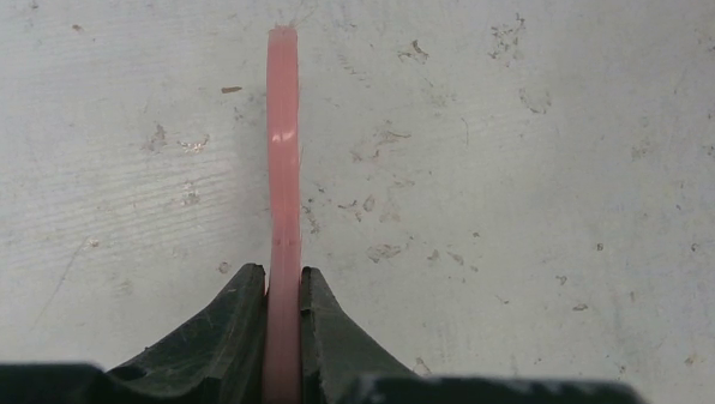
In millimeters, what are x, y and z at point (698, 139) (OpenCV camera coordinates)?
(250, -46, 410)

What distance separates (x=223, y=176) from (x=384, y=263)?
0.380 ft

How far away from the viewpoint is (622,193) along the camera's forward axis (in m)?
0.389

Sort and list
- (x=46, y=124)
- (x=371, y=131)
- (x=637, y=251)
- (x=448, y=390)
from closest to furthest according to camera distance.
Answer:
(x=448, y=390), (x=46, y=124), (x=371, y=131), (x=637, y=251)

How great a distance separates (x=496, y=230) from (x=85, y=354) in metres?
0.270

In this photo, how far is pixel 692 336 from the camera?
39.7 centimetres

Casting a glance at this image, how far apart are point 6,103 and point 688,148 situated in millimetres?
462

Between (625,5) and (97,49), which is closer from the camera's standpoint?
(97,49)

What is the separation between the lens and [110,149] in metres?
0.296

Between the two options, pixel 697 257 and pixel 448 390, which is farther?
pixel 697 257

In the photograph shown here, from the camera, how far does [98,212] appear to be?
0.291 meters

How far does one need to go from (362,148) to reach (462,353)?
0.492ft

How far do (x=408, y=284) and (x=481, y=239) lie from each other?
6.0cm

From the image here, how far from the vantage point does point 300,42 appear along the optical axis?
332 mm

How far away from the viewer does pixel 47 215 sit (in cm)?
28.3

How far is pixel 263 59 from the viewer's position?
0.325 m

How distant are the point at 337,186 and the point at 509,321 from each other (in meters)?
0.148

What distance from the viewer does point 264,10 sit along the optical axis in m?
0.328

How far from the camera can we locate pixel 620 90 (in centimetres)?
39.5

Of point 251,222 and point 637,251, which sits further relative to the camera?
point 637,251

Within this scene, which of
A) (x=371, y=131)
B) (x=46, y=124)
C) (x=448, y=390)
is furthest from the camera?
(x=371, y=131)

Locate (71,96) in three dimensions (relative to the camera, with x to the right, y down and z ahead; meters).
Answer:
(-0.169, -0.063, 0.292)

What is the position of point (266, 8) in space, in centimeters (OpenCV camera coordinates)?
(-5.8, -12.2, 32.8)
